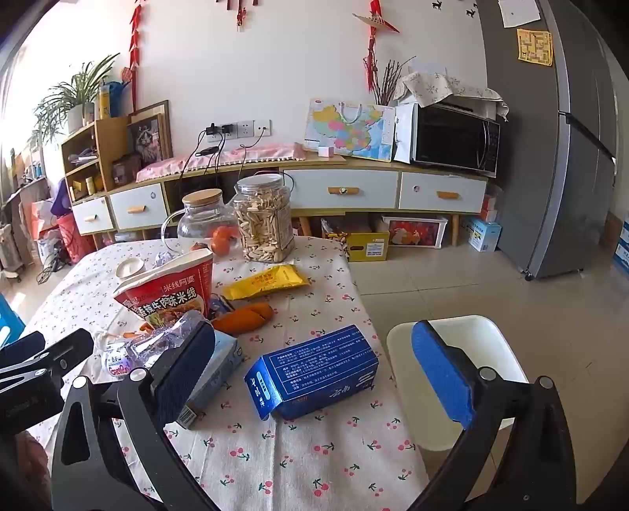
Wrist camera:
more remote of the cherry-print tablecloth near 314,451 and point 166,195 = point 166,195
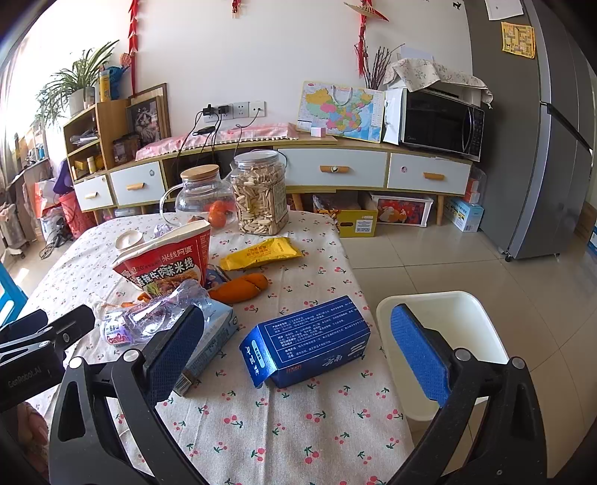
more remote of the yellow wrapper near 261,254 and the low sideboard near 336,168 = low sideboard
